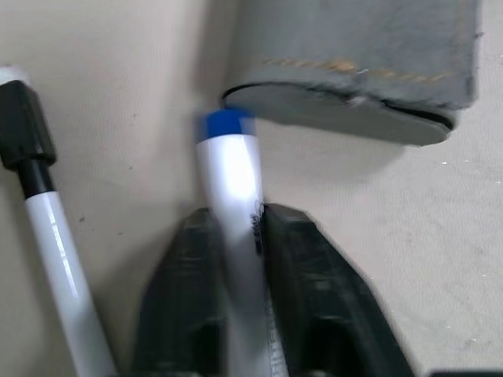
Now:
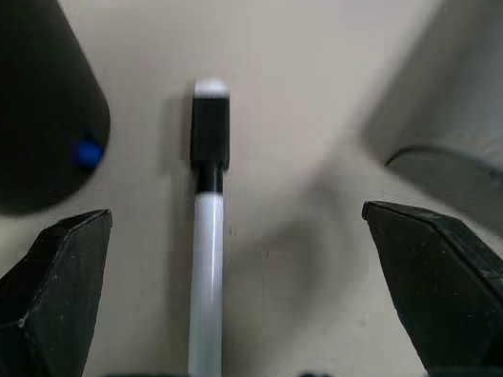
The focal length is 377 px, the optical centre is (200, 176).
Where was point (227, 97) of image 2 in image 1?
[17, 79]
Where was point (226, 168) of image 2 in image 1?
[50, 159]
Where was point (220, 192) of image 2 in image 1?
[51, 189]
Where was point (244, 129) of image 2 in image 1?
[61, 106]
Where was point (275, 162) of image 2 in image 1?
[106, 129]
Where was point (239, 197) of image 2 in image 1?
[81, 183]
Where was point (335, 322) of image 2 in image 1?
hidden
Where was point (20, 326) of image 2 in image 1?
on the gripper
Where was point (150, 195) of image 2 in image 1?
out of view
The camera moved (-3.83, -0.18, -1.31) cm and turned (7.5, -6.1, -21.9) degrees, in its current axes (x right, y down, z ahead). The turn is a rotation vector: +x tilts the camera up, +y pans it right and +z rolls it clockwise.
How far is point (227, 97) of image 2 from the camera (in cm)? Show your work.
In image 1: (17, 79)
Lens distortion: small
With the camera's turn undone = (17, 79) rotated by (-7.5, 6.1, 21.9) degrees = (105, 83)
Disparity in x = 105 - 227 = -122 px
Pixels from centre = 105 - 200 = -95 px
Depth = (focal length × move right - pixels from centre × move ahead) / disparity = (377 × (-3.83) - (-95) × (-1.31)) / (-122) = (-1443.91 - 124.45) / (-122) = -1568.36 / (-122) = 12.9 cm
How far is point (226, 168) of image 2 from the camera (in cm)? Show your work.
In image 1: (50, 159)
Lens distortion: small
With the camera's turn undone = (50, 159) rotated by (-7.5, 6.1, 21.9) degrees = (102, 162)
Disparity in x = 102 - 226 = -124 px
Pixels from centre = 102 - 200 = -98 px
Depth = (focal length × move right - pixels from centre × move ahead) / disparity = (377 × (-3.83) - (-98) × (-1.31)) / (-124) = (-1443.91 - 128.38) / (-124) = -1572.29 / (-124) = 12.7 cm
